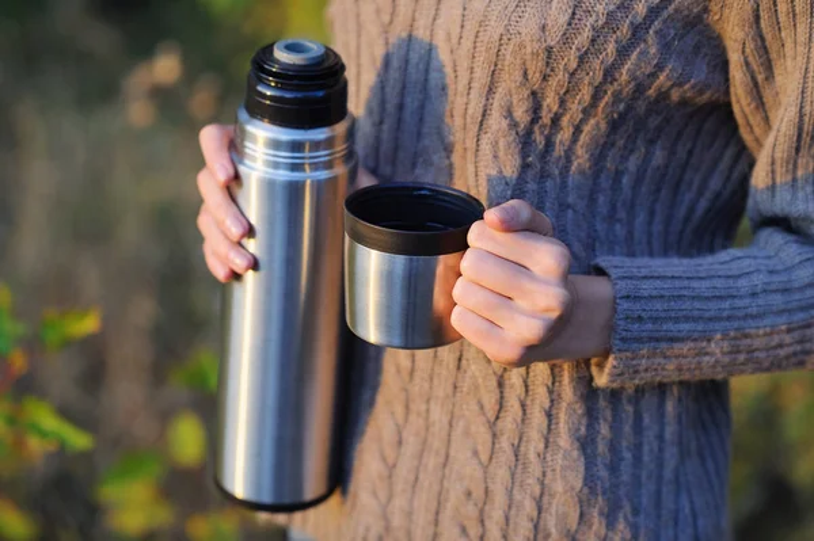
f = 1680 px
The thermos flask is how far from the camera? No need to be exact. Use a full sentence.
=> From where the picture was taken, the thermos flask is about 35 in away.
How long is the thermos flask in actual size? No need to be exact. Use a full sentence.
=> Based on the photo, the length of the thermos flask is estimated at 10 in.
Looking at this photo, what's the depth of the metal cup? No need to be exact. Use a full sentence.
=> The distance between the camera and the metal cup comes out to 32 in.
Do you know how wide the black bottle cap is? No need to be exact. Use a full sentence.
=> The true width of the black bottle cap is 2 in.
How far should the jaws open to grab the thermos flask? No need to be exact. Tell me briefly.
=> The breadth of the thermos flask is about 2 in.
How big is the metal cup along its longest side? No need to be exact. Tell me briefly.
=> The estimated length of the metal cup is 3 in.
